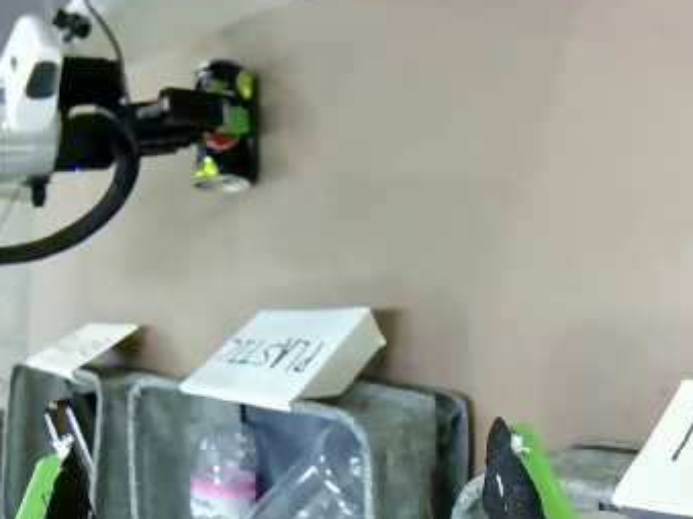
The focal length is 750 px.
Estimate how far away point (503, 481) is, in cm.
13.2
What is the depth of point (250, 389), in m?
0.51
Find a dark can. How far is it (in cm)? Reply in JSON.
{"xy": [229, 148], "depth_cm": 64.2}
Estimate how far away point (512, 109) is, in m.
0.46
